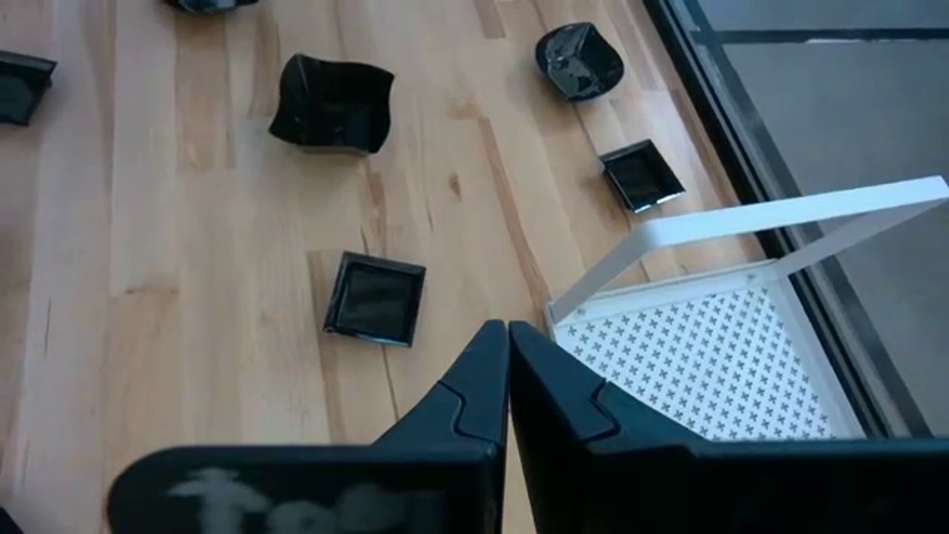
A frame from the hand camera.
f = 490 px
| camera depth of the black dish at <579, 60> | 47.3 cm |
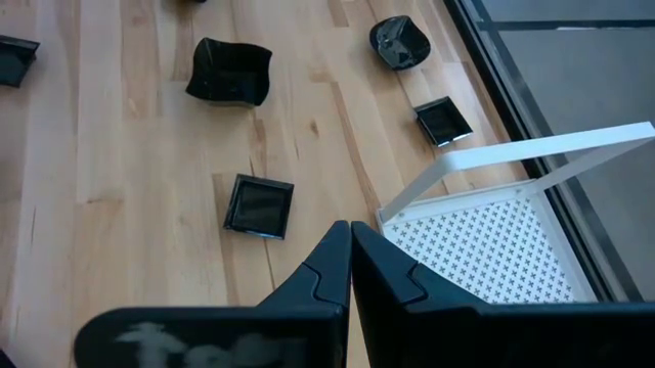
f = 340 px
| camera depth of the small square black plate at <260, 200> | 35.5 cm |
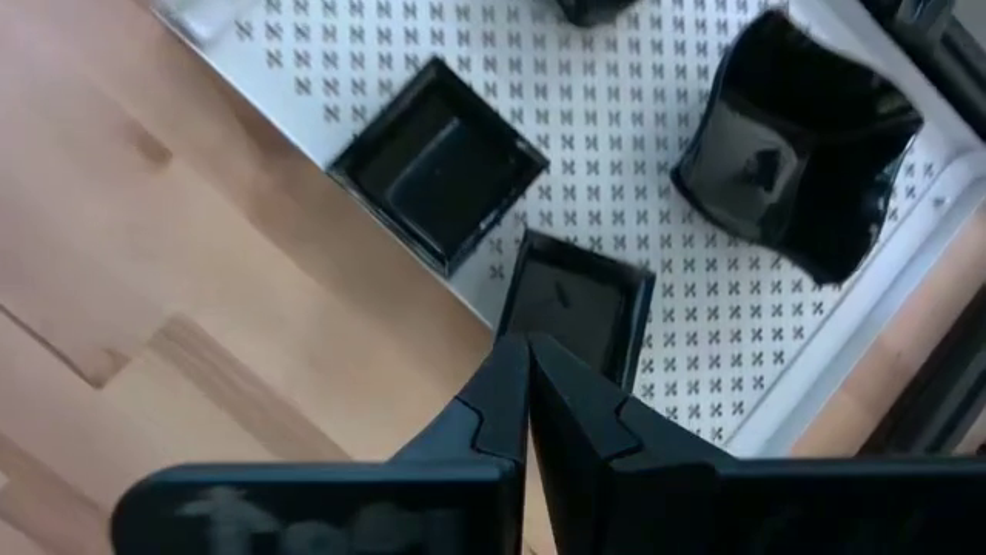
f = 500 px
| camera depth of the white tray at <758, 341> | 23.4 cm |
